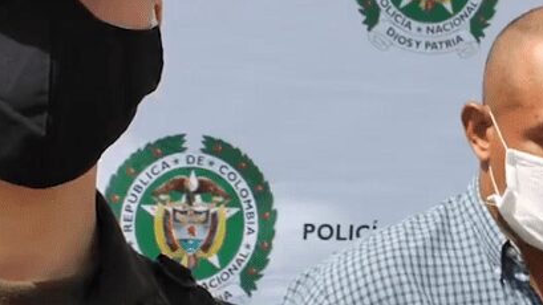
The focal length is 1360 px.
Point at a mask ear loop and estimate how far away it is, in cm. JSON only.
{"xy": [506, 147], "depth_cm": 121.4}
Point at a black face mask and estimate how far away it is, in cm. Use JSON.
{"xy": [19, 80], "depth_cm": 80.5}
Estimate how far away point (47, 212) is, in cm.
82.9
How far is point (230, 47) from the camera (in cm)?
138.8
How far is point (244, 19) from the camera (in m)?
1.394
